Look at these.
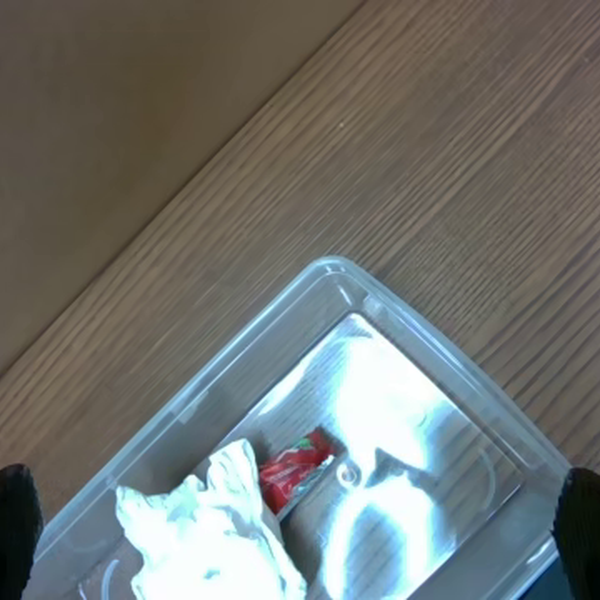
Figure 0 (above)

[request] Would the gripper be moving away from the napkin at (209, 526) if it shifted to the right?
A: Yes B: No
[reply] A
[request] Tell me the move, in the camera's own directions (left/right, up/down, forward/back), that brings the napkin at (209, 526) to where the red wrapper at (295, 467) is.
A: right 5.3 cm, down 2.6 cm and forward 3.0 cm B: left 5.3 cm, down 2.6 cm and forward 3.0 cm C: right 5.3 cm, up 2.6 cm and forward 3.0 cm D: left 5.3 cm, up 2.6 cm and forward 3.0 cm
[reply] C
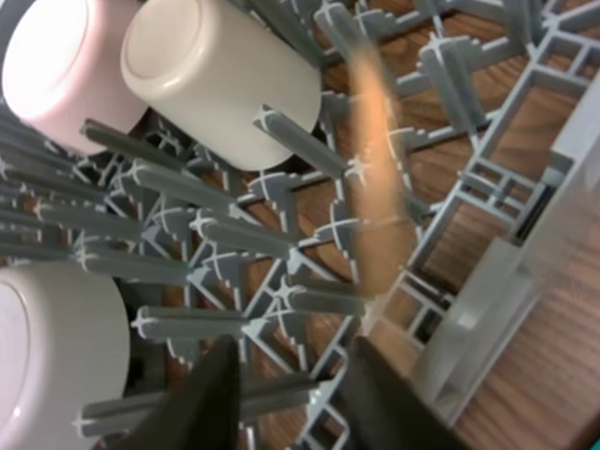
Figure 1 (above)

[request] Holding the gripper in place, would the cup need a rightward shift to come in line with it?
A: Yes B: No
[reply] A
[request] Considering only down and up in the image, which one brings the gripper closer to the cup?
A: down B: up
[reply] B
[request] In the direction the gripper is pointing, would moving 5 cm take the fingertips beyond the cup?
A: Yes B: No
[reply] B
